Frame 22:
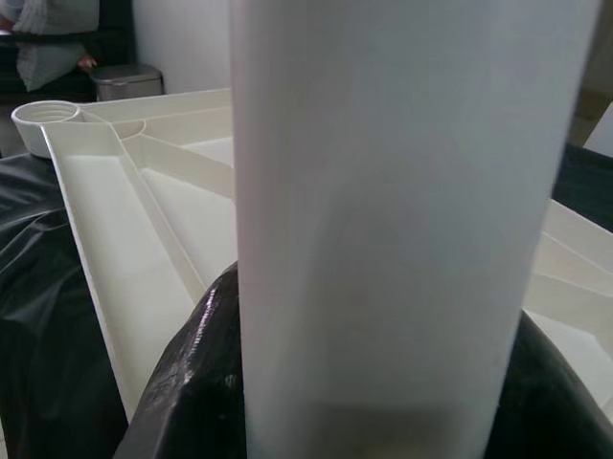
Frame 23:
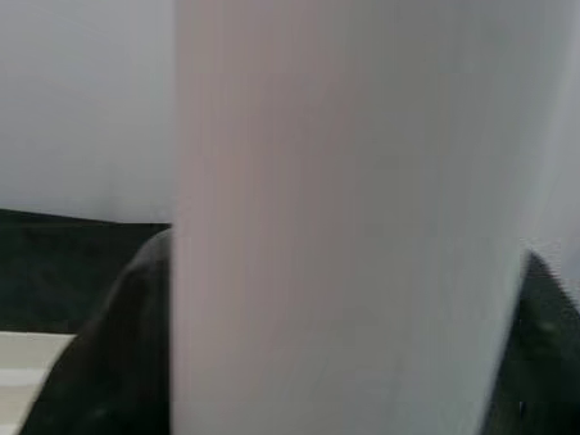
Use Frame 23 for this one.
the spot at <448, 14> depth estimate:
53 mm.
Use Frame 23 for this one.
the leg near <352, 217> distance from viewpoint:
59 mm.
